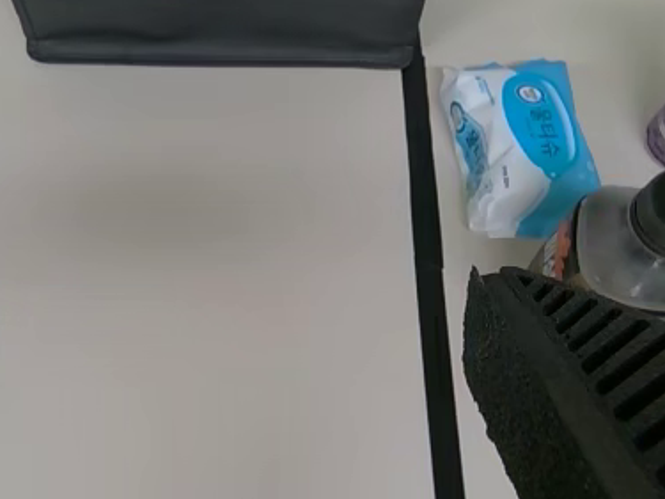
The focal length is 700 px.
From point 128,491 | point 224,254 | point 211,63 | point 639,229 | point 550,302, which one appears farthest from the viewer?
point 211,63

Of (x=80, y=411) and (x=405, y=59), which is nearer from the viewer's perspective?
(x=80, y=411)

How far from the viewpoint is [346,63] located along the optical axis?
1.759 ft

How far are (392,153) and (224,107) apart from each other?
12.9 centimetres

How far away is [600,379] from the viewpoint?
0.281 feet

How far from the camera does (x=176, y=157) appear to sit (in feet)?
1.622

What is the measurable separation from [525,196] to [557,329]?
0.376 m

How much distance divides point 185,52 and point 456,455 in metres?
0.343

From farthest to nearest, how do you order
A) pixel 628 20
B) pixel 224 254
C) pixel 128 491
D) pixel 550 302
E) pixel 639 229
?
1. pixel 628 20
2. pixel 224 254
3. pixel 128 491
4. pixel 639 229
5. pixel 550 302

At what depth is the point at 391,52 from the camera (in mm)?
538

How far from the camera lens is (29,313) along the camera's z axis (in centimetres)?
43.6

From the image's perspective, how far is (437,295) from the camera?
1.542 feet

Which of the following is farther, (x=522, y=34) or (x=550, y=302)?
(x=522, y=34)

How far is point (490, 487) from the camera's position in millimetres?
421

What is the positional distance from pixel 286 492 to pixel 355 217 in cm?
18.8

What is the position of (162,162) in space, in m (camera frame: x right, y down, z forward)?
(-0.122, -0.062, 0.491)

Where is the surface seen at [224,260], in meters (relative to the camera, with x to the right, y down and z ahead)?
(-0.073, 0.007, 0.465)

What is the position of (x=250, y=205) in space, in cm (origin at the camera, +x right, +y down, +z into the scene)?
(-5.7, -3.1, 48.4)

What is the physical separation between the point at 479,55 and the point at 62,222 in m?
0.343

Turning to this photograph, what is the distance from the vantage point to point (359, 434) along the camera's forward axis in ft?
1.398

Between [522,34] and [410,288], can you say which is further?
[522,34]

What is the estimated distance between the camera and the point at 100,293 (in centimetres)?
44.6
